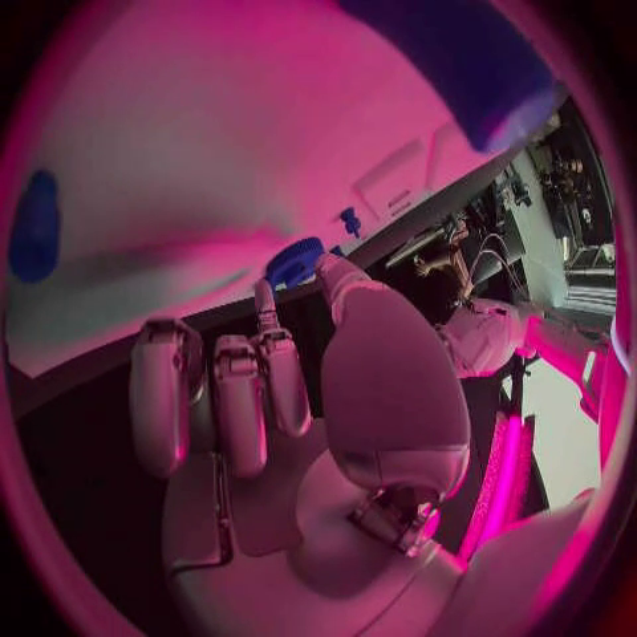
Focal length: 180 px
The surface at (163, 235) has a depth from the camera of 6.1 centimeters.
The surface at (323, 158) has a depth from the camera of 7.4 centimeters.
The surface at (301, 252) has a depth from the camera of 15.8 centimeters.
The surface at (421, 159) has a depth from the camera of 10.5 centimeters.
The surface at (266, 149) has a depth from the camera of 5.4 centimeters.
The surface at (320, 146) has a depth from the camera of 6.5 centimeters.
